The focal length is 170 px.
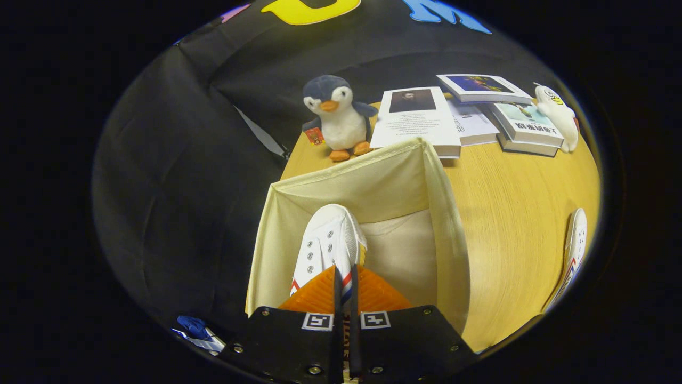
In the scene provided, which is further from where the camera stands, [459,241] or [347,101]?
[347,101]

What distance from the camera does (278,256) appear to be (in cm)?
19.5

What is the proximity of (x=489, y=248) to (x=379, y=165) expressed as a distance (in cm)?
23.5

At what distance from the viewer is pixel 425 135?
10.73 inches

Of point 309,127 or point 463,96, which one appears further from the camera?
point 309,127

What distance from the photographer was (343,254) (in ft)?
0.453

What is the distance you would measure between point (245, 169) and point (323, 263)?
788mm

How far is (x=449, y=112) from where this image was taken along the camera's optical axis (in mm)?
275

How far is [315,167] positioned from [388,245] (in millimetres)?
327

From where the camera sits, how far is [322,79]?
10.73 inches

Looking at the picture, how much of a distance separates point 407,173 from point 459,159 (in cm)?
19.9

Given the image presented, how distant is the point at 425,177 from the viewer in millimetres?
186

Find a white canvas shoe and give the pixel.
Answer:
[330,242]

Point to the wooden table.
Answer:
[511,213]

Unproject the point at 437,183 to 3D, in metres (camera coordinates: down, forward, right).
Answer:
(-0.016, 0.139, 0.080)

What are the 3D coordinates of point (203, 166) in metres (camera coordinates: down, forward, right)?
(-0.154, 0.539, -0.597)

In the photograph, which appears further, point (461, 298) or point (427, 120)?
point (427, 120)

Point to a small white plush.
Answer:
(557, 115)

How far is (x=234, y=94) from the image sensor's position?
564 millimetres

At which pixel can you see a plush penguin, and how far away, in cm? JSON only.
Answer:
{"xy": [335, 117], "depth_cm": 34.4}

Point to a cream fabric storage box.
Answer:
(443, 213)

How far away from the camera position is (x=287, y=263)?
0.205 metres
